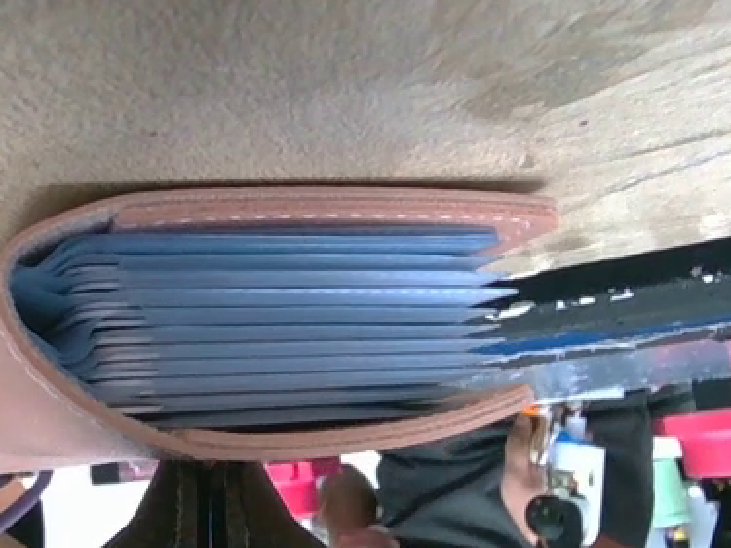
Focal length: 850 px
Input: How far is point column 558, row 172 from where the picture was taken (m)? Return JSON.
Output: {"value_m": 0.114}
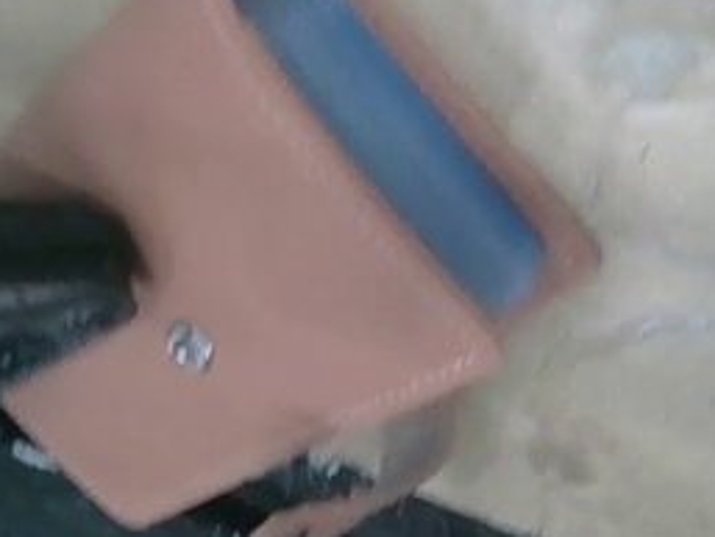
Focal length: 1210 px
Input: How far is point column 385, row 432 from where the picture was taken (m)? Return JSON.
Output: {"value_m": 0.210}
